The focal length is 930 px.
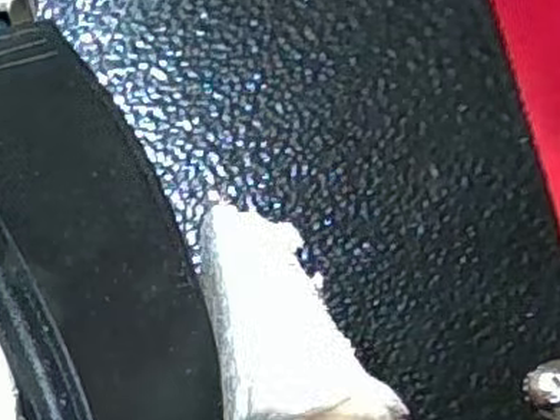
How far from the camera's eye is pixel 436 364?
5.07 inches

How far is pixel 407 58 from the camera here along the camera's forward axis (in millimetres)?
141

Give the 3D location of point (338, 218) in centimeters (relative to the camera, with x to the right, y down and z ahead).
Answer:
(0.7, 0.1, 13.3)

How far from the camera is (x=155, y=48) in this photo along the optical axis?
135mm

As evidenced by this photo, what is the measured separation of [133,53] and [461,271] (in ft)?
0.177

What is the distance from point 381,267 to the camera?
0.432 feet

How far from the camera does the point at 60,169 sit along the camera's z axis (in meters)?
0.104

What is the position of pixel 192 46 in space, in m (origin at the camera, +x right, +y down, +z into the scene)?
(-0.013, -0.023, 0.136)

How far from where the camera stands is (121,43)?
135 millimetres

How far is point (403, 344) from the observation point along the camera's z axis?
0.423 ft

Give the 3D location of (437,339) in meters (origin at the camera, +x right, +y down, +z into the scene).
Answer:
(0.020, 0.017, 0.130)

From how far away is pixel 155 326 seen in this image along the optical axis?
0.099 metres

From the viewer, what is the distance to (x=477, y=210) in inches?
5.35

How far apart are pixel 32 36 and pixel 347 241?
0.050 meters
